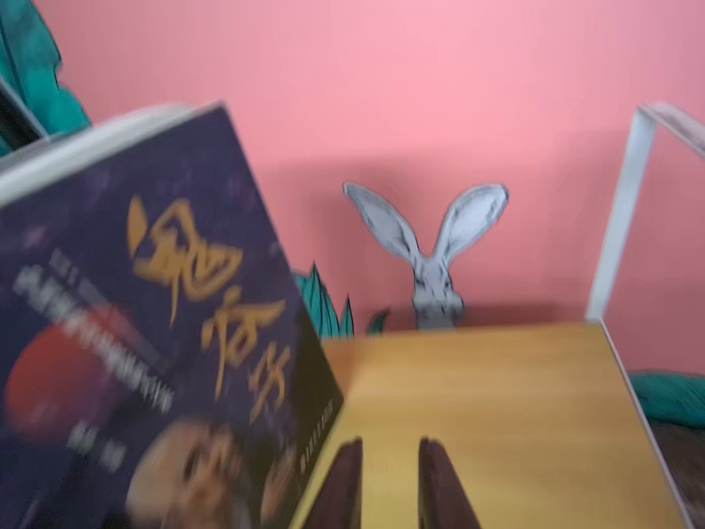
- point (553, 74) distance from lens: 0.23 m
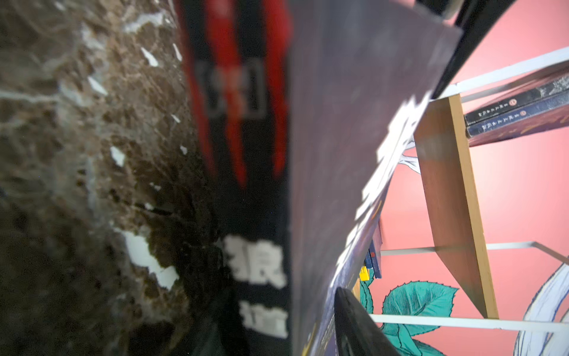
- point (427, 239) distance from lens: 0.56 m
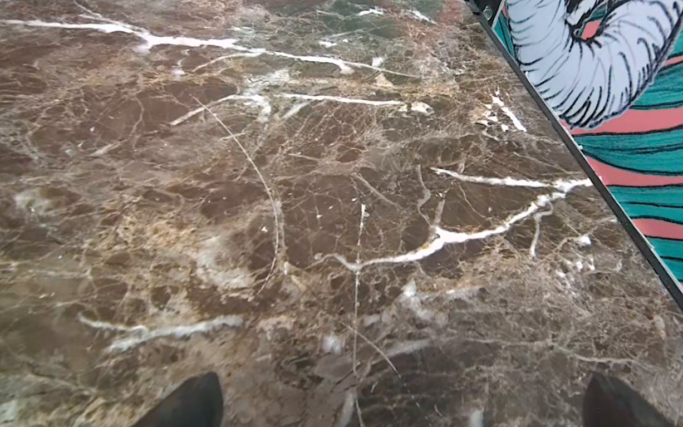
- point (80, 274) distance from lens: 0.18 m
